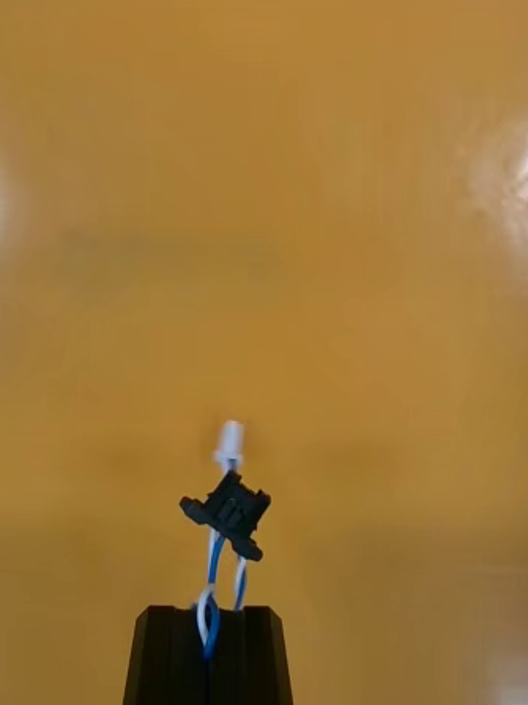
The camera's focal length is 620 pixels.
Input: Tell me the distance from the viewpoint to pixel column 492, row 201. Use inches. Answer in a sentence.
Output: Seen from the camera, pixel column 492, row 201 lies at a depth of 5.3 inches.
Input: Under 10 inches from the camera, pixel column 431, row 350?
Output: Yes.
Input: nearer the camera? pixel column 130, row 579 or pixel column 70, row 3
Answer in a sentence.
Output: Pixel column 130, row 579 and pixel column 70, row 3 differ in depth, and the closer of them is pixel column 70, row 3.
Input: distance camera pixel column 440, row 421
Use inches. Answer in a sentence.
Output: The camera sees pixel column 440, row 421 at a depth of 5.6 inches.
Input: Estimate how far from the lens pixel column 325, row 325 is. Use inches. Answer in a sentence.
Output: The estimated depth of pixel column 325, row 325 from the camera is 5.4 inches.
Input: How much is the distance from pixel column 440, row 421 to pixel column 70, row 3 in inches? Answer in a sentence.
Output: A string stretched from pixel column 440, row 421 to pixel column 70, row 3 would measure 4.8 inches.
